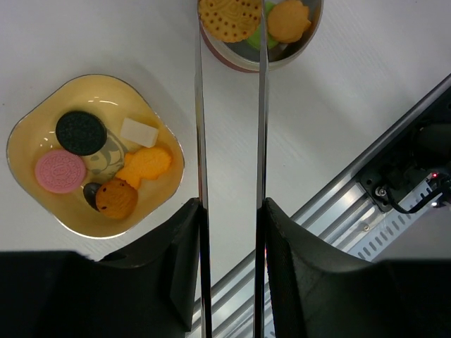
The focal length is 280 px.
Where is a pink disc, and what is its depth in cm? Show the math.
Location: (60, 172)
Opposite edges: (50, 191), (69, 152)
Size in the image = √((69 - 50)² + (191 - 152)²) = 43 px
Real size ≈ 4.3 cm
Depth = focal length × real size / size in the image = 280 × 4.3 / 43 = 28.0 cm
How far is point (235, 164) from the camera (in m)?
0.32
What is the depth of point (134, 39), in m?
0.28
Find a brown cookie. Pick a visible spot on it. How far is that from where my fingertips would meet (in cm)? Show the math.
Where the fingertips would meet: at (230, 205), depth ≈ 14.9 cm
Brown cookie: at (116, 198), depth ≈ 28.8 cm
Ahead = object depth - fingertip depth = 28.8 - 14.9 = 13.9 cm
Right of the fingertips ≈ -11.9 cm
Down from the fingertips ≈ 1.2 cm
Distance = √(ahead² + right² + down²) = √(13.9² + (-11.9)² + 1.2²) = 18.3 cm
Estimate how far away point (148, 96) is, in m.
0.29
